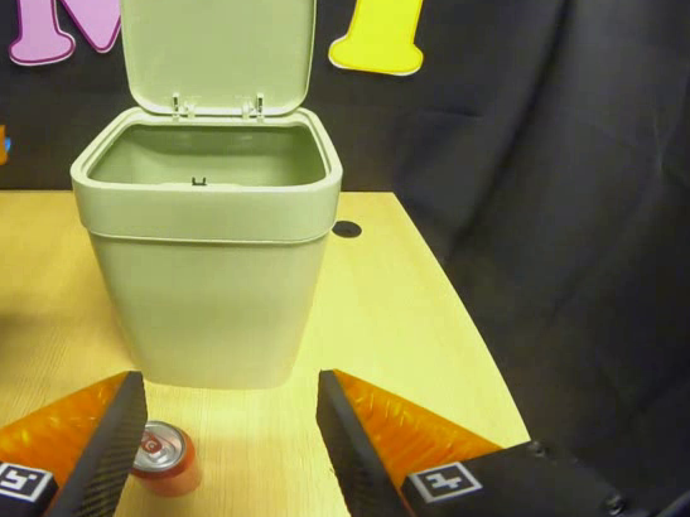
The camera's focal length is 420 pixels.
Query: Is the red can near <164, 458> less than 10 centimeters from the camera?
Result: No
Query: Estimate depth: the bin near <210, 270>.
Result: Approximately 28.1 centimeters
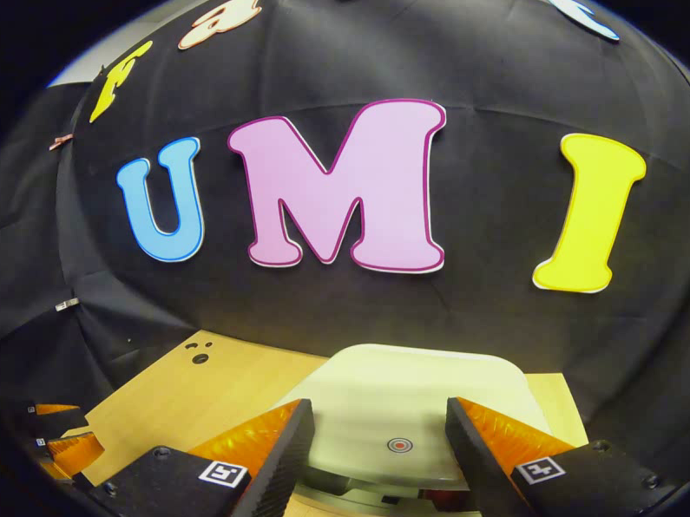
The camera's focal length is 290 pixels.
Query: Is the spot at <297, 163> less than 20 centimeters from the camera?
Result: No
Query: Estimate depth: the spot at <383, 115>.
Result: Approximately 33.0 centimeters
